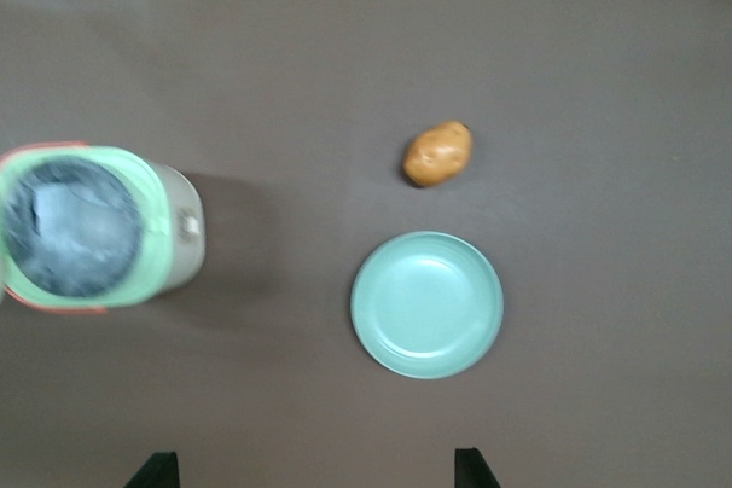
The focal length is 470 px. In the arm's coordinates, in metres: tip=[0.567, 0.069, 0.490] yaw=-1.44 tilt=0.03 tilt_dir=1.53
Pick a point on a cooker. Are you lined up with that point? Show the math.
Cooker: at (92, 230)
Going straight down, the gripper lands at: (354, 281)
Error right in the image ≈ -0.252 m
Error up in the image ≈ 0.076 m
Image right, in the arm's axes = (cos(yaw), sin(yaw)) = (cos(-1.44), sin(-1.44)) = (0.130, -0.991)
Image up, in the arm's axes = (-sin(yaw), cos(yaw)) = (0.991, 0.130)
Move = error right × image right + error up × image up = -0.252 × (0.130, -0.991) + 0.076 × (0.991, 0.130) = (0.043, 0.260) m
Target = tip + move = (0.567, 0.069) + (0.043, 0.260) = (0.610, 0.329) m
Length of the move = √(0.043² + 0.260²) = 0.264 m
Lined up (within 0.02 m)? 0.264 ≥ 0.02, so no
